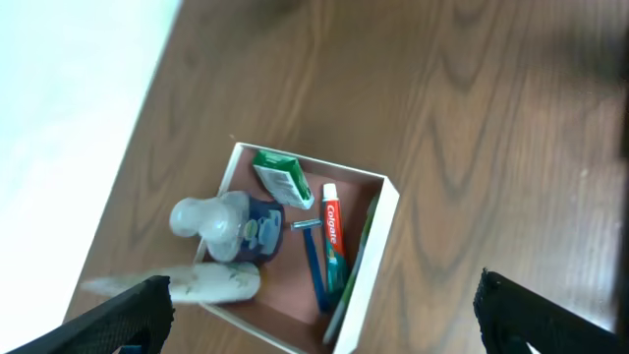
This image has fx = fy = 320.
[request] To push the toothpaste tube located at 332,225 away from the bottle located at 237,221, should I put my hand on the right or left side of the toothpaste tube, as seen from the camera?
[reply] left
[request] To reach the bottle located at 237,221 starting at the toothpaste tube, which would be the wrong way to move in the image, right or left?
[reply] right
